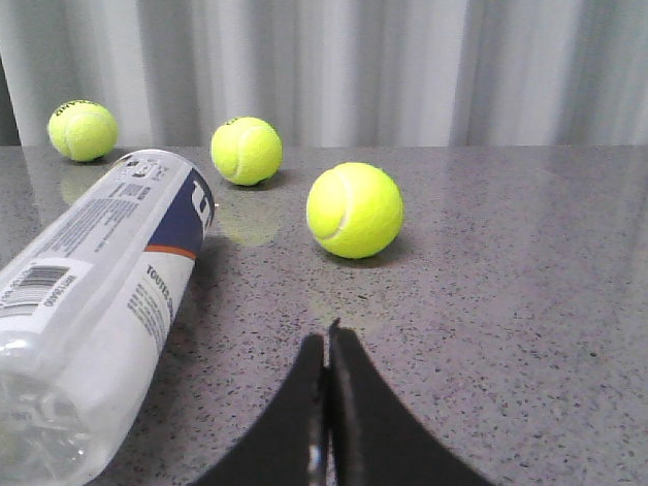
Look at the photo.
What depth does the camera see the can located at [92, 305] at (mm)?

184

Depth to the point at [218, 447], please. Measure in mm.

210

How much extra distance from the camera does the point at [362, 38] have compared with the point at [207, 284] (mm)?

281

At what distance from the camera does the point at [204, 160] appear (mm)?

576

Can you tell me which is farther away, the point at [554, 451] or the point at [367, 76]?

point at [367, 76]

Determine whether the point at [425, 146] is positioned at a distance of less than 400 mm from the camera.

no

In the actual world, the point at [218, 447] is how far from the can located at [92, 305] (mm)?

77

